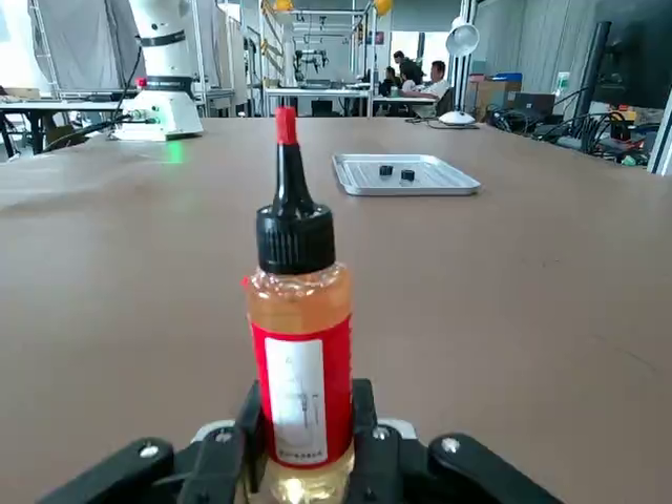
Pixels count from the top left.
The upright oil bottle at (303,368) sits 0.116 m from the camera.
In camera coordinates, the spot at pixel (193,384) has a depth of 0.211 m.
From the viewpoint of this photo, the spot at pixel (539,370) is 0.224 m away.
